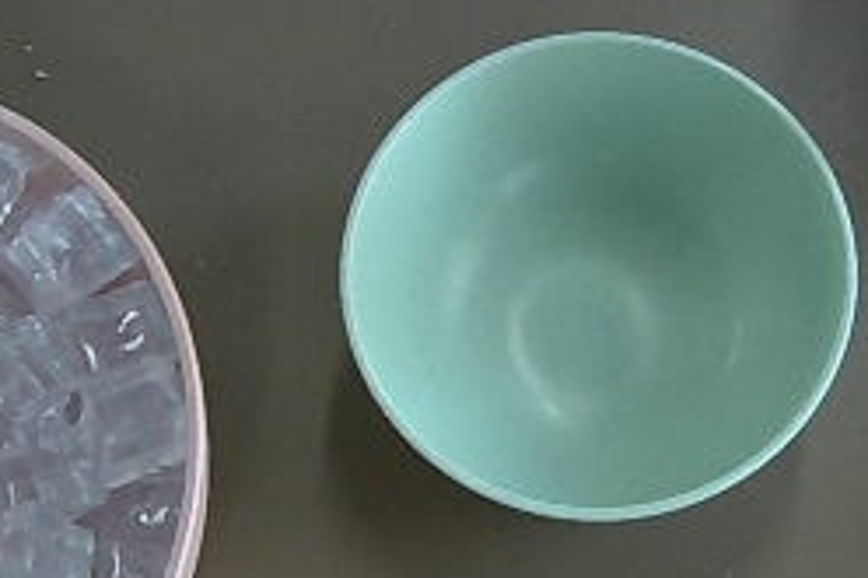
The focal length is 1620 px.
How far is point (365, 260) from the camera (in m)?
0.427
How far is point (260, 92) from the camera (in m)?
0.499
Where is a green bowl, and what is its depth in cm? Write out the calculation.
Location: (596, 239)
Edges: (344, 276), (855, 276)
Apparent size = 855 - 344 = 511 px
Real size ≈ 13.3 cm
Distance = focal length · real size / apparent size = 1620 · 13.3 / 511 = 42.2 cm
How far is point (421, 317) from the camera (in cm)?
44.6
